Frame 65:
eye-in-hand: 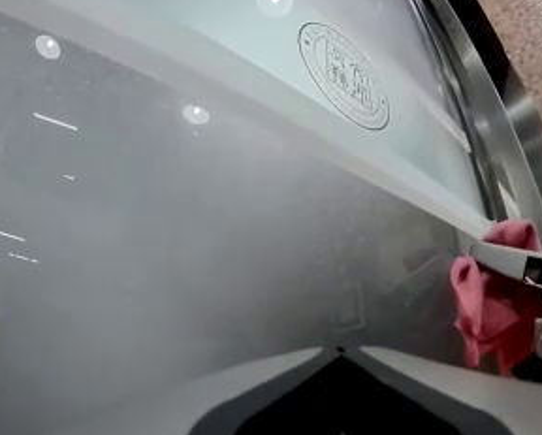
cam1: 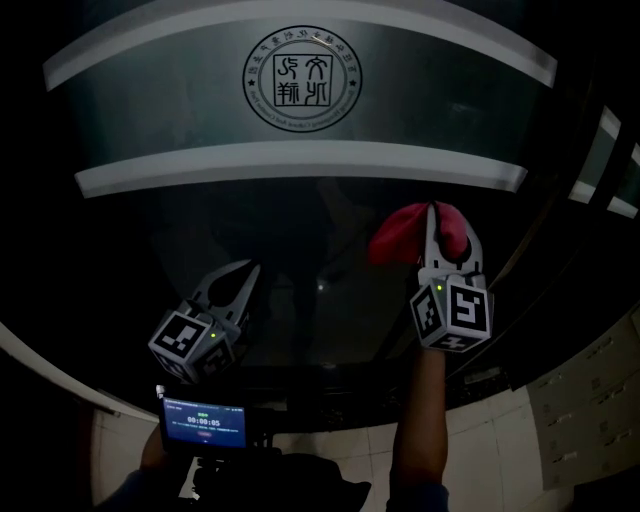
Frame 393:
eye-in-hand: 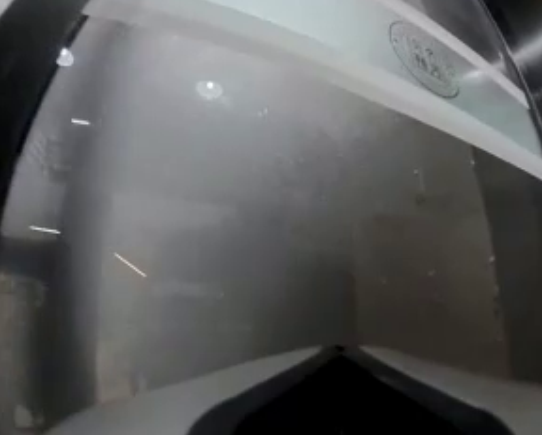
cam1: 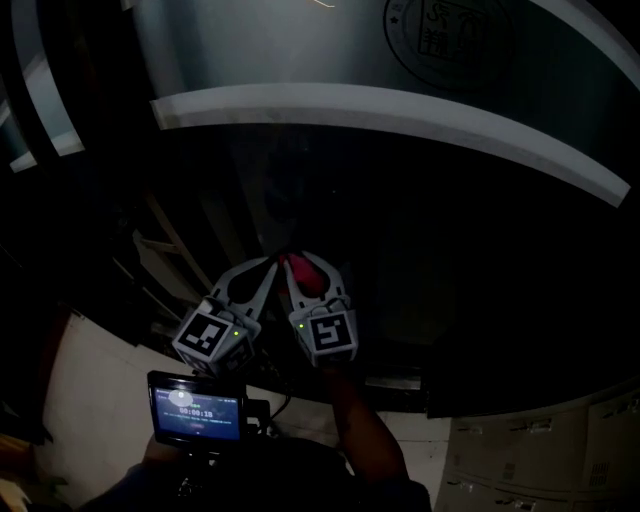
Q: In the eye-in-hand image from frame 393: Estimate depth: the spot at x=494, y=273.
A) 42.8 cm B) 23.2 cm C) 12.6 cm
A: B) 23.2 cm
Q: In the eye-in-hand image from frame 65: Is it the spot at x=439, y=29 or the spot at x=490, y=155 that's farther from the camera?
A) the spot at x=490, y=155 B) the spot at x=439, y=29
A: B) the spot at x=439, y=29
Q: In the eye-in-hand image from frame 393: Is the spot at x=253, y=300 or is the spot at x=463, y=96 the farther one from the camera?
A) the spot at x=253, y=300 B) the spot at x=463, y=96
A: B) the spot at x=463, y=96
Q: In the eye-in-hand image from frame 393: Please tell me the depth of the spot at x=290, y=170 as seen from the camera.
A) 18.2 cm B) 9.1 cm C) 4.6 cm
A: A) 18.2 cm
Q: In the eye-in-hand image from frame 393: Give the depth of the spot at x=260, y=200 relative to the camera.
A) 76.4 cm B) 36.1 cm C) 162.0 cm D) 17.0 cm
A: D) 17.0 cm
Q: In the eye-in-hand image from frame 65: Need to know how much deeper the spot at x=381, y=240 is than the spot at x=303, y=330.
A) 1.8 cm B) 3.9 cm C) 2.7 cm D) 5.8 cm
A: D) 5.8 cm
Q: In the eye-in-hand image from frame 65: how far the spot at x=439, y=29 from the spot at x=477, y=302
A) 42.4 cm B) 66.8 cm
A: B) 66.8 cm
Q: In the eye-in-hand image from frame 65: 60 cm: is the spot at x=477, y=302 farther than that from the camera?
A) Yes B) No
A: B) No
